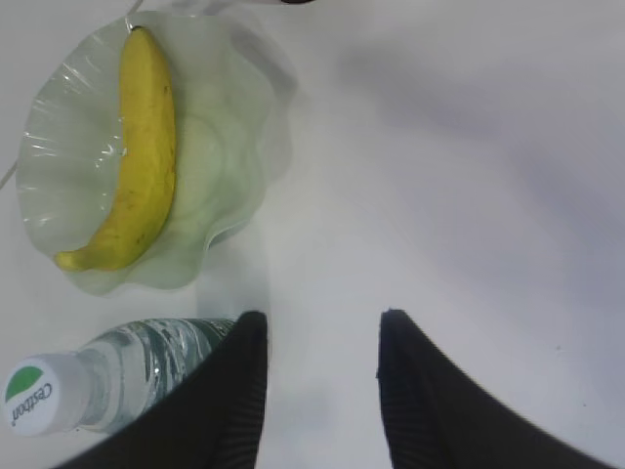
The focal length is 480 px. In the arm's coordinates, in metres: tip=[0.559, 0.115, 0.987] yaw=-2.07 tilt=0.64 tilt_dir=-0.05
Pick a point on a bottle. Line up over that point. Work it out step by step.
Bottle: pixel (96, 388)
Where the gripper would land: (417, 329)
Offset right in the picture ≈ -0.118 m
Offset up in the picture ≈ -0.023 m
Picture right, in the arm's axes = (cos(yaw), sin(yaw)) = (cos(-2.07), sin(-2.07)) = (-0.479, -0.878)
Picture up, in the arm's axes = (-sin(yaw), cos(yaw)) = (0.878, -0.479)
Move = offset right * picture right + offset up * picture up = -0.118 * (-0.479, -0.878) + (-0.023) * (0.878, -0.479) = (0.036, 0.115) m
Goal = tip + move = (0.559, 0.115) + (0.036, 0.115) = (0.595, 0.230) m
Length of the move = sqrt(0.036^2 + 0.115^2) = 0.121 m
Lined up before the move (within 0.02 m)? 0.121 >= 0.02, so no
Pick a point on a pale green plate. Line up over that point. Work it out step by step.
Pale green plate: pixel (70, 151)
Where the gripper would land: (417, 329)
Offset right in the picture ≈ -0.273 m
Offset up in the picture ≈ 0.139 m
Picture right, in the arm's axes = (cos(yaw), sin(yaw)) = (cos(-2.07), sin(-2.07)) = (-0.479, -0.878)
Picture up, in the arm's axes = (-sin(yaw), cos(yaw)) = (0.878, -0.479)
Move = offset right * picture right + offset up * picture up = -0.273 * (-0.479, -0.878) + 0.139 * (0.878, -0.479) = (0.253, 0.173) m
Goal = tip + move = (0.559, 0.115) + (0.253, 0.173) = (0.812, 0.288) m
Length of the move = sqrt(0.253^2 + 0.173^2) = 0.306 m
Lined up before the move (within 0.02 m)? 0.306 >= 0.02, so no
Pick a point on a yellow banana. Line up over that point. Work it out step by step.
Yellow banana: pixel (133, 224)
Where the gripper would land: (417, 329)
Offset right in the picture ≈ -0.195 m
Offset up in the picture ≈ 0.072 m
Picture right, in the arm's axes = (cos(yaw), sin(yaw)) = (cos(-2.07), sin(-2.07)) = (-0.479, -0.878)
Picture up, in the arm's axes = (-sin(yaw), cos(yaw)) = (0.878, -0.479)
Move = offset right * picture right + offset up * picture up = -0.195 * (-0.479, -0.878) + 0.072 * (0.878, -0.479) = (0.157, 0.137) m
Goal = tip + move = (0.559, 0.115) + (0.157, 0.137) = (0.716, 0.252) m
Length of the move = sqrt(0.157^2 + 0.137^2) = 0.208 m
Lined up before the move (within 0.02 m)? 0.208 >= 0.02, so no
